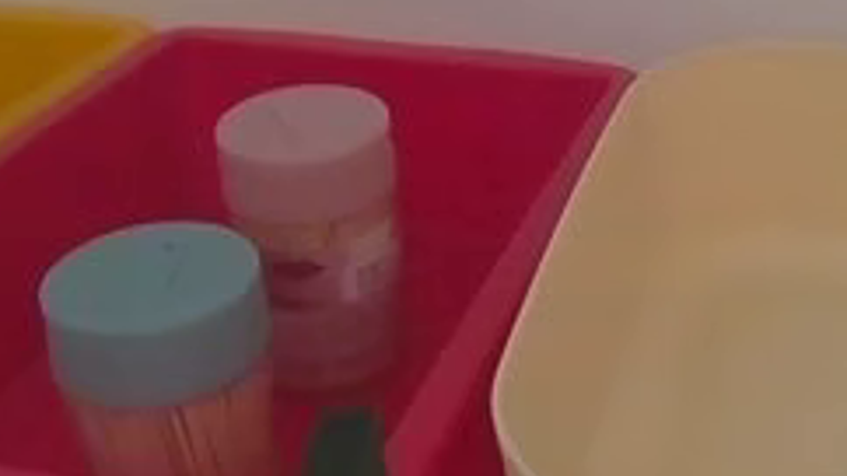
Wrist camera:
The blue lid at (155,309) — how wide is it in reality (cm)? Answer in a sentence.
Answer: The width of the blue lid at (155,309) is 4.7 centimetres.
